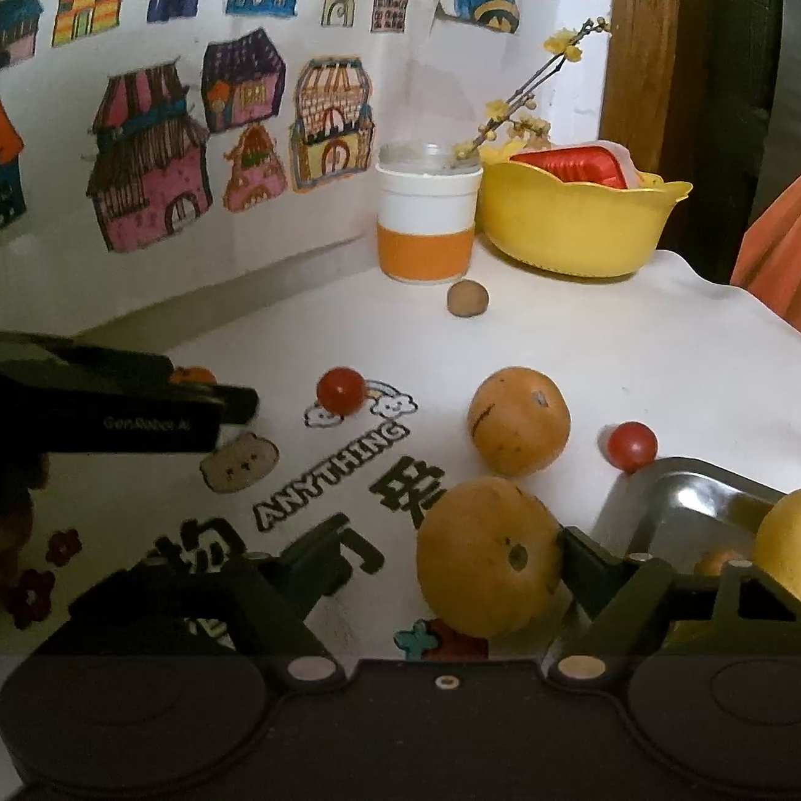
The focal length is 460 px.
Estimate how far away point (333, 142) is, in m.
0.284
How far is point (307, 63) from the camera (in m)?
0.229
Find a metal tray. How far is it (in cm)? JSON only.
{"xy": [680, 510], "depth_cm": 19.1}
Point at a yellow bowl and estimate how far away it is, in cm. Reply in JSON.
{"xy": [573, 229], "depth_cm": 32.9}
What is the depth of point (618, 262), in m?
0.359
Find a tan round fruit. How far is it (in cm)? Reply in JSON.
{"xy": [488, 560], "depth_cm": 11.9}
